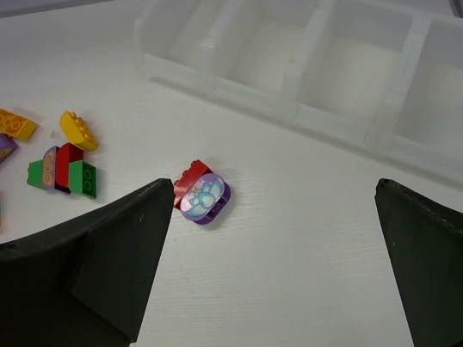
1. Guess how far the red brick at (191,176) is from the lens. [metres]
0.418 m from the camera.
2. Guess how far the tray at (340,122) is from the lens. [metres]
0.409 m from the camera.
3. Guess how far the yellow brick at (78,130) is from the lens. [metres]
0.464 m from the camera.
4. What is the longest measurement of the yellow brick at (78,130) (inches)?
About 2.6 in, I think.
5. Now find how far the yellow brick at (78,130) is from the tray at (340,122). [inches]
~13.9 in
